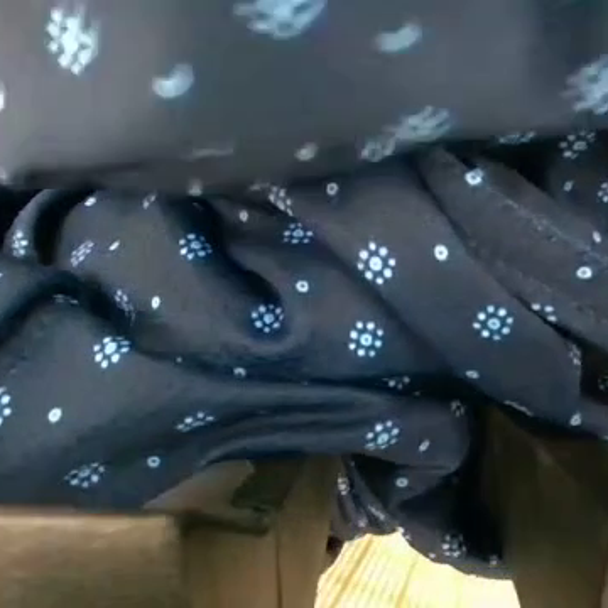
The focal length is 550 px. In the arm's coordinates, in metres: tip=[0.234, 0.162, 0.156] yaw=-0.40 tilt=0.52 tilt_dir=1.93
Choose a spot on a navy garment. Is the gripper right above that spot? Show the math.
Navy garment: pixel (404, 456)
Spot straight below the gripper: (410, 406)
Gap right in the image ~ 0.008 m
Gap up in the image ~ -0.002 m
Image right, in the arm's axes = (cos(yaw), sin(yaw)) = (cos(-0.40), sin(-0.40)) = (0.921, -0.389)
Image up, in the arm's axes = (-sin(yaw), cos(yaw)) = (0.389, 0.921)
Move = gap right * image right + gap up * image up = 0.008 * (0.921, -0.389) + (-0.002) * (0.389, 0.921) = (0.007, -0.005) m
Target = tip + move = (0.234, 0.162) + (0.007, -0.005) = (0.241, 0.157) m
Distance to move = sqrt(0.007**2 + (-0.005)**2) = 0.009 m
Lined up (within 0.02 m)? 0.009 < 0.02, so yes
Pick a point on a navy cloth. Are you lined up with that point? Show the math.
Navy cloth: pixel (389, 338)
Spot straight below the gripper: (410, 406)
Gap right in the image ~ 0.008 m (measured in the arm's xy plane; from this camera angle, the point appears left of the landing spot)
Gap up in the image ~ 0.015 m
Image right, in the arm's axes = (cos(yaw), sin(yaw)) = (cos(-0.40), sin(-0.40)) = (0.921, -0.389)
Image up, in the arm's axes = (-sin(yaw), cos(yaw)) = (0.389, 0.921)
Move = gap right * image right + gap up * image up = 0.008 * (0.921, -0.389) + 0.015 * (0.389, 0.921) = (0.013, 0.011) m
Target = tip + move = (0.234, 0.162) + (0.013, 0.011) = (0.247, 0.173) m
Distance to move = sqrt(0.013**2 + 0.011**2) = 0.017 m
Lined up (within 0.02 m)? 0.017 < 0.02, so yes
